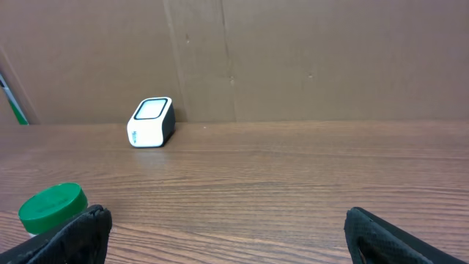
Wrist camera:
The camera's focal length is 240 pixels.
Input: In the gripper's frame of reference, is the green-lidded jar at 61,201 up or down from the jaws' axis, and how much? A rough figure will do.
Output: Down 12 cm
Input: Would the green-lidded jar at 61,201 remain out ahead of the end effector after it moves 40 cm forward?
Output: No
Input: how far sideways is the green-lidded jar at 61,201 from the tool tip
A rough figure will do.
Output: Left 21 cm
